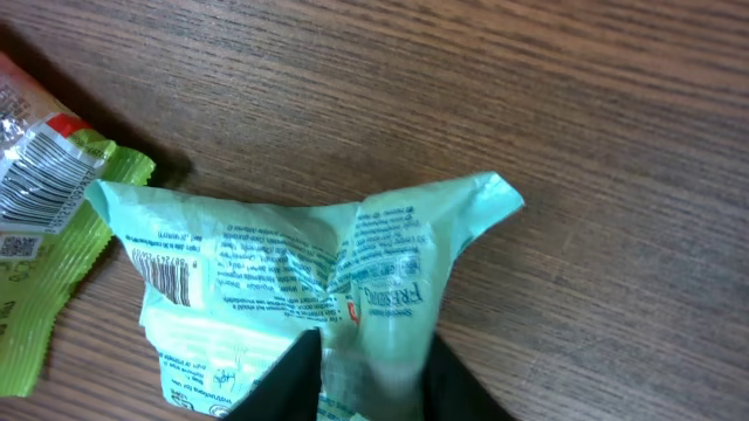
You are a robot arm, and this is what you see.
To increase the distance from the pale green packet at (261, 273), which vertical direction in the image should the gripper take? Down
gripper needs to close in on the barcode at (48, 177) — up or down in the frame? Up
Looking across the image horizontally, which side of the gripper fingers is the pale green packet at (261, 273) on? Left
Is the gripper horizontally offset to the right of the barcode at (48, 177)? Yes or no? Yes
